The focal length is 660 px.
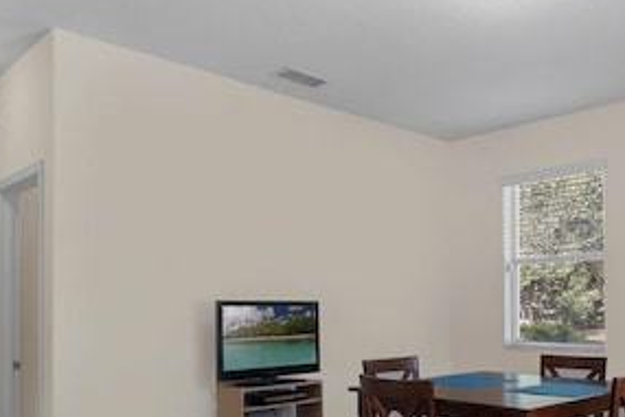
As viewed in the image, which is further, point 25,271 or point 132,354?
point 25,271

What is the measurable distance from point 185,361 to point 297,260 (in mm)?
1065

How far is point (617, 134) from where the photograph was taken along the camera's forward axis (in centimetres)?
455

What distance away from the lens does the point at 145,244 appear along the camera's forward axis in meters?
4.06

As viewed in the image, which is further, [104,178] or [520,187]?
[520,187]

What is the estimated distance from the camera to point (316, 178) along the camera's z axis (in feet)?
16.1

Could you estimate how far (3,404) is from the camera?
4.44 metres

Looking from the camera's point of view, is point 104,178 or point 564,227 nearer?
point 104,178

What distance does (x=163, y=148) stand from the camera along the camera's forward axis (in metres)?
4.20

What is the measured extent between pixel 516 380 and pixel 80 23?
2.89 meters

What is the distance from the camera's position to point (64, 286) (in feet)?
12.3

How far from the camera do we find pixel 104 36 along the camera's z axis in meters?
3.97

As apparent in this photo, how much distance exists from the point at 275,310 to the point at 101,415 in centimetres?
116

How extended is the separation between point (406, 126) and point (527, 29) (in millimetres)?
2021

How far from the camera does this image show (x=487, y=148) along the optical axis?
18.2 ft

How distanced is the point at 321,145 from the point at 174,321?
1698 mm

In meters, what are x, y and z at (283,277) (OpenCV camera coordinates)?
(-0.17, 0.49, 4.63)

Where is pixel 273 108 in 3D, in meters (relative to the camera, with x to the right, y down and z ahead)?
(-0.23, -0.65, 4.75)

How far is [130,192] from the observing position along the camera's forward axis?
160 inches

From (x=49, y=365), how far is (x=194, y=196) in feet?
4.16

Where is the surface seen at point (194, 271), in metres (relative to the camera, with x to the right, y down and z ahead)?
(-0.70, 0.40, 4.22)
